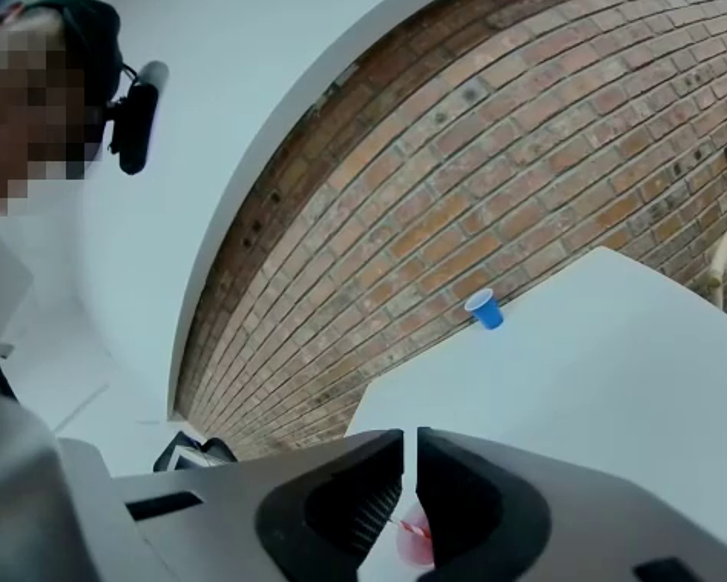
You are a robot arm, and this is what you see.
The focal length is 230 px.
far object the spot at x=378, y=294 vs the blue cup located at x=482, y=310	spot at x=378, y=294
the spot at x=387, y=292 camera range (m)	0.666
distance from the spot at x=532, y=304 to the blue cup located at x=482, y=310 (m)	0.123
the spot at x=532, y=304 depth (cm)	44.0
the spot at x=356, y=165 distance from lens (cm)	57.1
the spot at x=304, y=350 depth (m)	0.881
